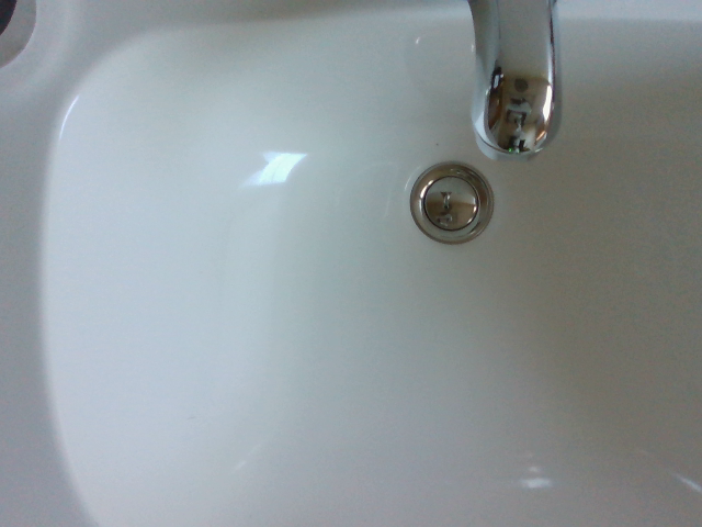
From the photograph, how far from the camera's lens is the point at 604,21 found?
1.017 ft

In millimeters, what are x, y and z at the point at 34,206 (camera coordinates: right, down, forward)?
(-143, -23, 303)

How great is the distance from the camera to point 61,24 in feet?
1.003

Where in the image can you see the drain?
(452, 203)

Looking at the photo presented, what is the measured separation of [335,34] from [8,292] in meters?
0.190

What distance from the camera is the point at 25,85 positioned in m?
0.305

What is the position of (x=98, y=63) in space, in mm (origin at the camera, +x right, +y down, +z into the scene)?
(-116, -89, 306)

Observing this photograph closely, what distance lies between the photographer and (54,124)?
305 mm

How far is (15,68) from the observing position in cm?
30.5

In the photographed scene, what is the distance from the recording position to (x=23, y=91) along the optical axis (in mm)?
304

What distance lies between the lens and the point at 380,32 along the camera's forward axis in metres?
0.314

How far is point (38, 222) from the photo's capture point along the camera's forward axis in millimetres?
303
